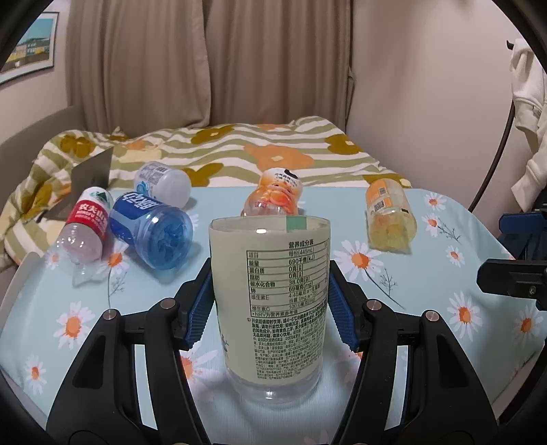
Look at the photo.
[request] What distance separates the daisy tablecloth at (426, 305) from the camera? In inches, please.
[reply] around 6.3 in
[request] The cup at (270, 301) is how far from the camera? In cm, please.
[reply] around 7.5 cm
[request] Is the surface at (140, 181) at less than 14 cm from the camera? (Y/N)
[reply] N
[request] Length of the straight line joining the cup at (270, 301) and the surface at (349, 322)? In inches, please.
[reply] around 1.3 in
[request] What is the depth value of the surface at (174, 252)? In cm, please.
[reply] around 19.0 cm
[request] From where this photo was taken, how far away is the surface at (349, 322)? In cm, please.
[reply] around 6.9 cm
